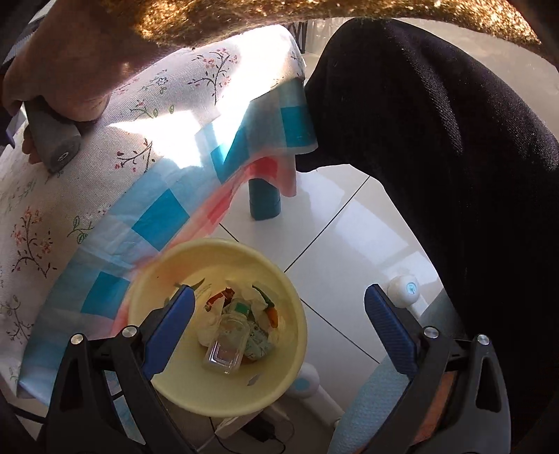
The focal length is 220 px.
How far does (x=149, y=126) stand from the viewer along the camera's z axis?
118mm

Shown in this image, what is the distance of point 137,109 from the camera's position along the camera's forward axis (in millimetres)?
104

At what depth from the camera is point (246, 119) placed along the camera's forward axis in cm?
22.2

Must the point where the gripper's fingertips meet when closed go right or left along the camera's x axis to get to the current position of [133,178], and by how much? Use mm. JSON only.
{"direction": "left", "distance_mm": 106}

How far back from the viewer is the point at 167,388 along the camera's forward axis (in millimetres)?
160

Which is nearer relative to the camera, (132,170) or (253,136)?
(132,170)

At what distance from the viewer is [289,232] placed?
528 mm

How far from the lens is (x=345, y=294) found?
1.544ft

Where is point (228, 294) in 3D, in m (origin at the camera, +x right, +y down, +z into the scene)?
(-0.091, 0.126, 0.379)

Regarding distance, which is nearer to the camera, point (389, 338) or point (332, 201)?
point (389, 338)

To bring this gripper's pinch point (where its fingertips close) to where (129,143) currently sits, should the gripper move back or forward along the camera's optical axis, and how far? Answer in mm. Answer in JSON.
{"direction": "back", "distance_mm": 19}

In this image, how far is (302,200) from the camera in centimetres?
57.1

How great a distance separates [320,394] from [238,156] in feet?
1.57

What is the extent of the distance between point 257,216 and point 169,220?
1.106 feet

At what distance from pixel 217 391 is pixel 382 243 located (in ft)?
1.67

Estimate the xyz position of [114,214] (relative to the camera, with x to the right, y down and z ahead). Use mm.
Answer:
(-134, -10, 140)

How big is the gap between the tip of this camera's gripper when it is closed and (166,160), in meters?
0.13

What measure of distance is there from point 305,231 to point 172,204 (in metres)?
0.38

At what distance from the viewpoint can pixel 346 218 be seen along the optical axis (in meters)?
0.56

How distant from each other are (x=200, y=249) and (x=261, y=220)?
0.27m

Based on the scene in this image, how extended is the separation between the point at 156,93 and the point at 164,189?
0.09 metres

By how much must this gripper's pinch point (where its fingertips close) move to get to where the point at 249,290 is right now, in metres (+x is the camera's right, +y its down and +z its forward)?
(-0.052, 0.082, 0.252)

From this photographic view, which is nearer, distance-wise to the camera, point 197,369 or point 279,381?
point 279,381

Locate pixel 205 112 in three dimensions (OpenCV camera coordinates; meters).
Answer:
(-0.059, -0.093, 0.151)

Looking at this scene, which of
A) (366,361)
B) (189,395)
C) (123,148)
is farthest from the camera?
(366,361)

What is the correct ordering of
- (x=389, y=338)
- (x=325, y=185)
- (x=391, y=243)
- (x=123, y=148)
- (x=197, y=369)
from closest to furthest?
(x=389, y=338) → (x=123, y=148) → (x=197, y=369) → (x=391, y=243) → (x=325, y=185)

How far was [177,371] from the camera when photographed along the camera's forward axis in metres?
0.20
